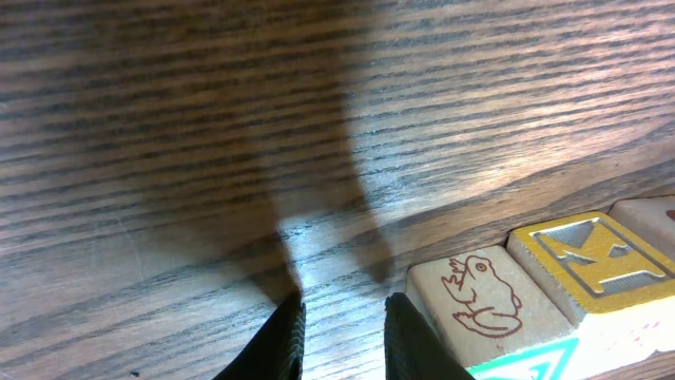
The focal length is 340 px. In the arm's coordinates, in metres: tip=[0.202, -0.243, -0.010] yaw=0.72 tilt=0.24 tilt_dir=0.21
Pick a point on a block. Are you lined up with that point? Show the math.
Block: pixel (603, 274)
Spot straight below the gripper: (332, 301)
Error right in the picture ≈ 0.063 m
Error up in the picture ≈ 0.018 m
Picture right, in the arm's axes = (cos(yaw), sin(yaw)) = (cos(0.72), sin(0.72)) = (0.752, 0.659)
Picture up, in the arm's axes = (-sin(yaw), cos(yaw)) = (-0.659, 0.752)
Move = error right × picture right + error up × picture up = 0.063 × (0.752, 0.659) + 0.018 × (-0.659, 0.752) = (0.036, 0.055) m
Goal = tip + move = (0.202, -0.243) + (0.036, 0.055) = (0.238, -0.188) m
Distance to move = √(0.036² + 0.055²) = 0.066 m
Lined up (within 0.02 m)? 0.066 ≥ 0.02, so no
